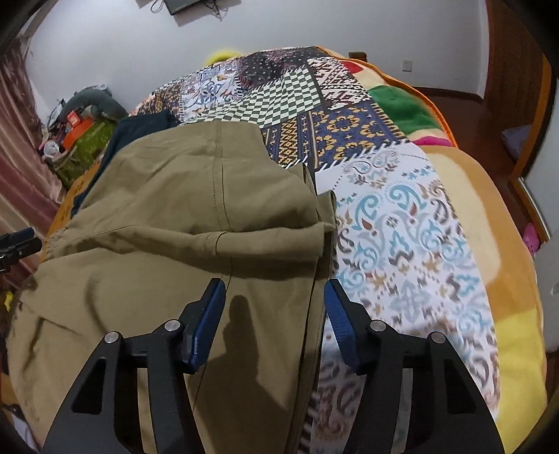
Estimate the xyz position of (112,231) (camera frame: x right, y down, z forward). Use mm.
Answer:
(-142, 0, 152)

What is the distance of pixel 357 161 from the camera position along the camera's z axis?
17.7cm

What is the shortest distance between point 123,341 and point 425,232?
0.168m

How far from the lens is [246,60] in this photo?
0.496m

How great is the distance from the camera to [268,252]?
0.124m

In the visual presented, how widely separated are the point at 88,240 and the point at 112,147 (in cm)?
42.0

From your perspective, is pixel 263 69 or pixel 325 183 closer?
pixel 325 183

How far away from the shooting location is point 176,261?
154mm

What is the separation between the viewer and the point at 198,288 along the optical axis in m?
0.141

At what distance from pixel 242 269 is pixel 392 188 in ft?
0.402

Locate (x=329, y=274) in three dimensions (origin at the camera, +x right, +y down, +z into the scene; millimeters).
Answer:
(37, 28, 135)

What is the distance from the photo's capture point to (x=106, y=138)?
1.177 meters

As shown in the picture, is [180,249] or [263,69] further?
[263,69]

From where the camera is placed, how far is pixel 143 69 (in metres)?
0.986

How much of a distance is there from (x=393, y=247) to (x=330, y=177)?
0.090 metres

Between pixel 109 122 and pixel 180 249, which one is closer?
pixel 180 249

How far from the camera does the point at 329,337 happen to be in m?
0.113

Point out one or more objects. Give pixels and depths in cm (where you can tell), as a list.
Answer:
- orange blanket (489, 195)
- bedspread (401, 223): 12.4 cm
